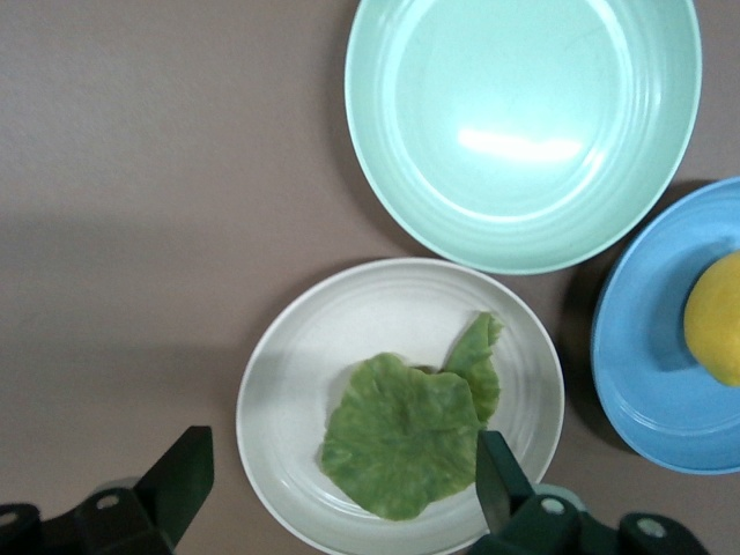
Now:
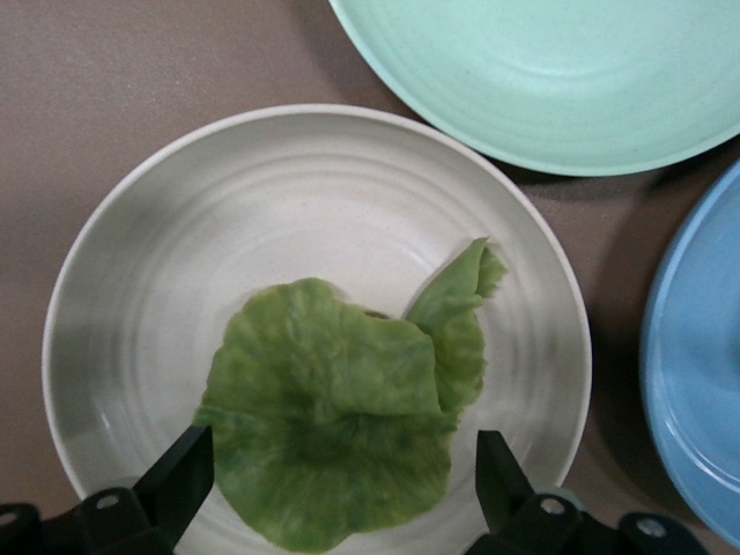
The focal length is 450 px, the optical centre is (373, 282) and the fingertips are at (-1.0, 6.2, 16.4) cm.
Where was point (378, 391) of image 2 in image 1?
[439, 416]
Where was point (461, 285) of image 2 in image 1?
[478, 343]
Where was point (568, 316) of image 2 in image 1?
[544, 351]
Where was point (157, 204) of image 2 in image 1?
[286, 327]
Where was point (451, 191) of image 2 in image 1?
[463, 287]
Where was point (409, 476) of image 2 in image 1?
[462, 461]
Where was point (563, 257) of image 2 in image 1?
[537, 320]
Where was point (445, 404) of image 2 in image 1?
[480, 417]
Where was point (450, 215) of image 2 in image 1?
[463, 299]
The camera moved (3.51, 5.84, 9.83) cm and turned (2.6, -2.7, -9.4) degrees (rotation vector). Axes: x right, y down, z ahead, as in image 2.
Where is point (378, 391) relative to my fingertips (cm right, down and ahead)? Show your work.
Match in image 1: (439, 416)
Lens distortion: small
Without the rotation = (439, 416) rotated by (-2.6, 2.7, 9.4) degrees = (437, 450)
Parallax in x = 437 - 378 = 59 px
Pixels from centre = 437 - 373 = 64 px
Depth = (focal length * move right - pixels from centre * move ahead) / parallax = (450 * 3.51 - 64 * 9.83) / 59 = (1579.5 - 629.12) / 59 = 950.38 / 59 = 16.1 cm
Right of the camera = (x - centre x) * depth / focal length = (378 - 373) * 16.1 / 450 = 0.2 cm
Down from the camera = (y - centre y) * depth / focal length = (391 - 282) * 16.1 / 450 = 3.9 cm
From the fingertips = (right, down, depth) - fingertips = (0.2, 3.9, 16.1) - (-1.0, 6.2, 16.4) = (1.2, -2.3, -0.3) cm
Between the fingers? no
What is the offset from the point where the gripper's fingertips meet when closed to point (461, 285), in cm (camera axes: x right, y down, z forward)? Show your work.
Match in image 1: (478, 343)
Lens distortion: small
Without the rotation = (478, 343) rotated by (-2.6, 2.7, 9.4) degrees = (488, 383)
Parallax in y = 383 - 285 = 98 px
Pixels from centre = 383 - 282 = 101 px
Depth = (focal length * move down - pixels from centre * move ahead) / parallax = (450 * 5.84 - 101 * 9.83) / 98 = (2628 - 992.83) / 98 = 1635.17 / 98 = 16.7 cm
Right of the camera = (x - centre x) * depth / focal length = (461 - 373) * 16.7 / 450 = 3.3 cm
Down from the camera = (y - centre y) * depth / focal length = (285 - 282) * 16.7 / 450 = 0.1 cm
From the fingertips = (right, down, depth) - fingertips = (3.3, 0.1, 16.7) - (-1.0, 6.2, 16.4) = (4.3, -6.1, 0.3) cm
Between the fingers? no
